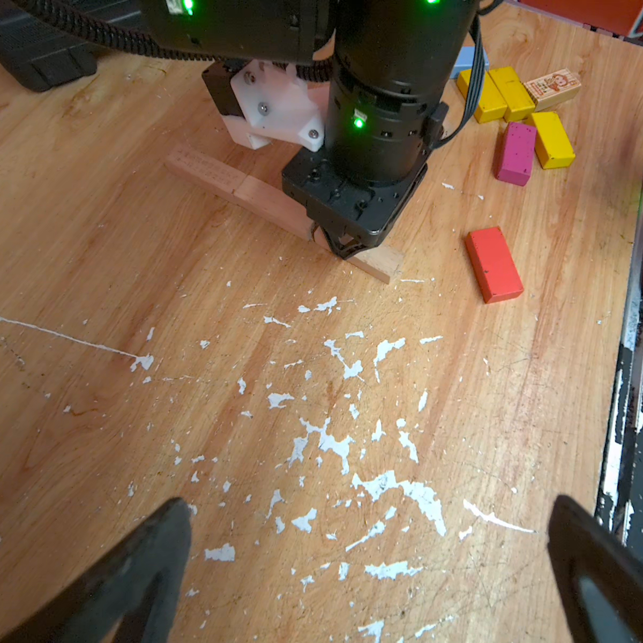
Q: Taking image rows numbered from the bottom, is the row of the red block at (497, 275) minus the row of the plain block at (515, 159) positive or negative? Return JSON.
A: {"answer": "negative"}
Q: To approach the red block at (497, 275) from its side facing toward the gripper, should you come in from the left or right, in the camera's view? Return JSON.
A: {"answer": "left"}
